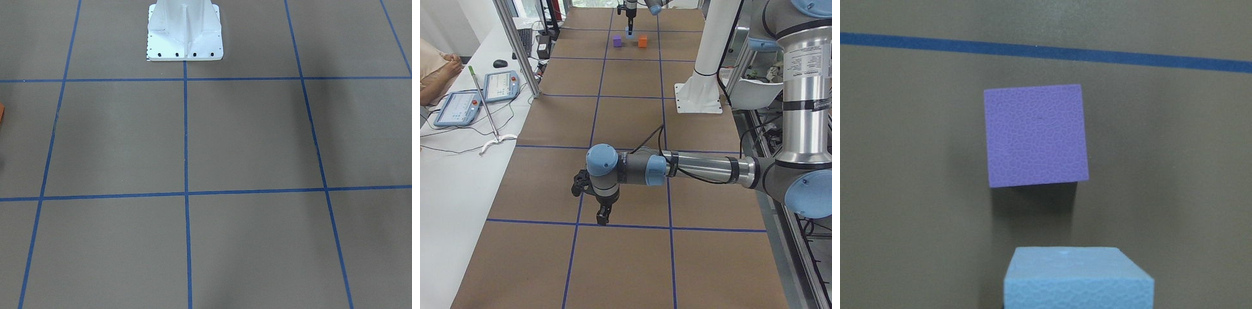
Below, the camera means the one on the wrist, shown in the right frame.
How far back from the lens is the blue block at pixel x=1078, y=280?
Approx. 4.7 in
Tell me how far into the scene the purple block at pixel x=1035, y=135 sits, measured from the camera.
Approx. 7.1 in
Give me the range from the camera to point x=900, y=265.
Approx. 9.2 in
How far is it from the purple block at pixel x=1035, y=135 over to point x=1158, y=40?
Approx. 5.7 in
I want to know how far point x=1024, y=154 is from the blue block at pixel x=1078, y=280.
Approx. 3.2 in
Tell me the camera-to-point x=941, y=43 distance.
Approx. 9.5 in
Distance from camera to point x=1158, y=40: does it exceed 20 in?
No
